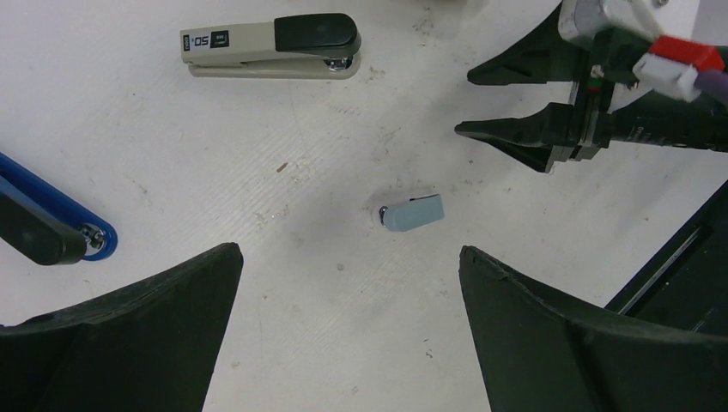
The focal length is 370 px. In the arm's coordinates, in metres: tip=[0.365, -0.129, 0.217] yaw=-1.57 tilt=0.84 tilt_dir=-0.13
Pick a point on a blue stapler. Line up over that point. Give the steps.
Blue stapler: pixel (51, 227)
Spot straight below the gripper: (327, 216)
Error right in the image ≈ -0.207 m
Error up in the image ≈ -0.004 m
Image right, in the arm's axes = (cos(yaw), sin(yaw)) = (cos(-1.57), sin(-1.57)) = (0.001, -1.000)
Image up, in the arm's axes = (-sin(yaw), cos(yaw)) = (1.000, 0.001)
Move = error right · image right + error up · image up = -0.207 · (0.001, -1.000) + (-0.004) · (1.000, 0.001) = (-0.004, 0.207) m
Goal = tip + move = (0.365, -0.129) + (-0.004, 0.207) = (0.361, 0.078) m
Length of the move = √((-0.004)² + 0.207²) = 0.207 m
Lined up before the move (within 0.02 m)? 0.207 ≥ 0.02, so no
